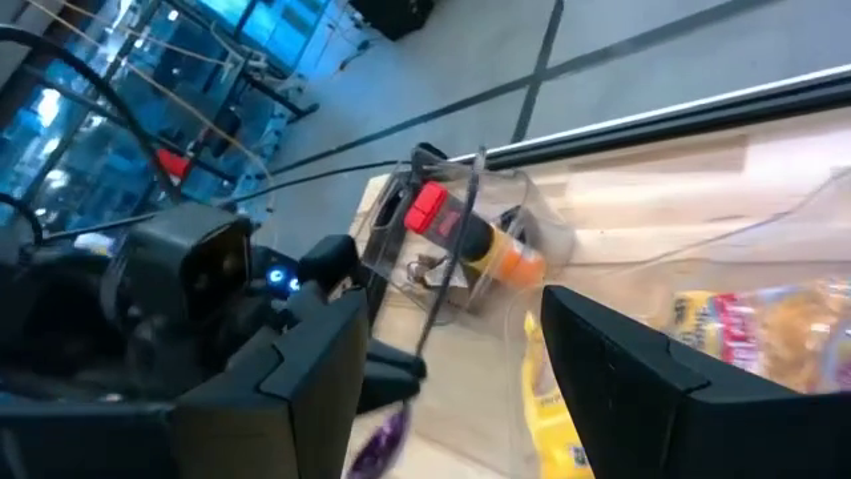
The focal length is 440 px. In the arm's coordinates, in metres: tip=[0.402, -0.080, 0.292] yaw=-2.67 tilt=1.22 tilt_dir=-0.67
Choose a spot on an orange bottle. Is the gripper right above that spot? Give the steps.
Orange bottle: pixel (499, 253)
Where the gripper would land: (808, 467)
Offset right in the image: about -0.139 m
Offset up in the image: about 0.190 m
Image right, in the arm's axes = (cos(yaw), sin(yaw)) = (cos(-2.67), sin(-2.67)) = (-0.891, -0.454)
Image up, in the arm's axes = (-sin(yaw), cos(yaw)) = (0.454, -0.891)
Move = offset right * image right + offset up * image up = -0.139 * (-0.891, -0.454) + 0.190 * (0.454, -0.891) = (0.210, -0.106) m
Target = tip + move = (0.402, -0.080) + (0.210, -0.106) = (0.612, -0.186) m
Length of the move = sqrt(0.210^2 + (-0.106)^2) = 0.235 m
Lined up (within 0.02 m)? 0.235 >= 0.02, so no
